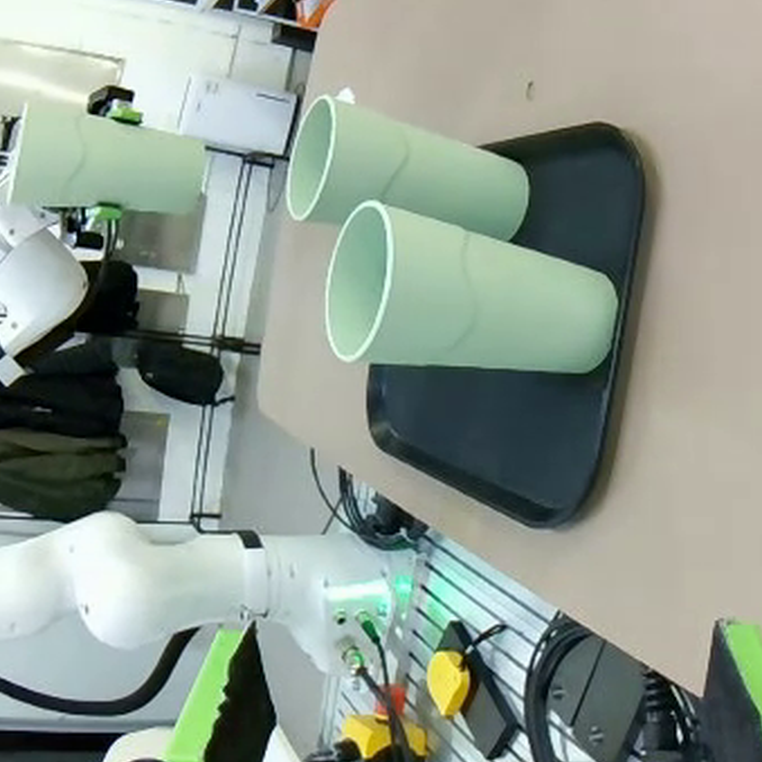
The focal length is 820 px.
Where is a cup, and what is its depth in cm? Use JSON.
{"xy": [425, 291], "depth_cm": 40.4}
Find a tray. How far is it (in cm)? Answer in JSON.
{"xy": [515, 441], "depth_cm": 56.7}
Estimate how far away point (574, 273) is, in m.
0.473
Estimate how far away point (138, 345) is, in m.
3.822
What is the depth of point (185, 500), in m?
4.226
